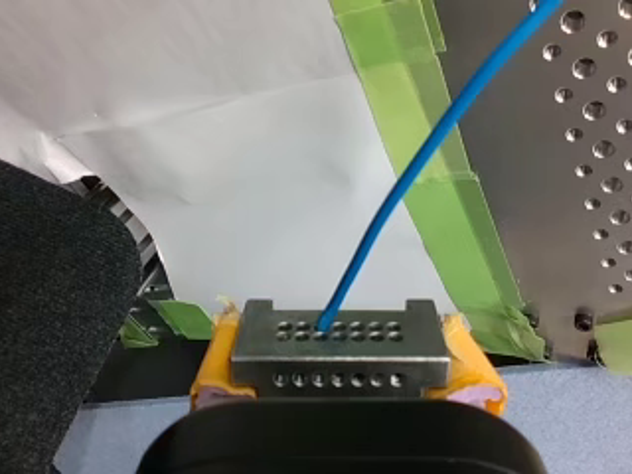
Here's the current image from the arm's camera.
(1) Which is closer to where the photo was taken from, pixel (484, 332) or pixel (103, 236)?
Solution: pixel (484, 332)
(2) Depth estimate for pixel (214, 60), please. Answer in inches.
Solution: 12.4
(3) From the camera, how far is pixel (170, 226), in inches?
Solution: 18.1
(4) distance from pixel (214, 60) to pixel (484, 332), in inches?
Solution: 9.3
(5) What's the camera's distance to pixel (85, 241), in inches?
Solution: 18.6
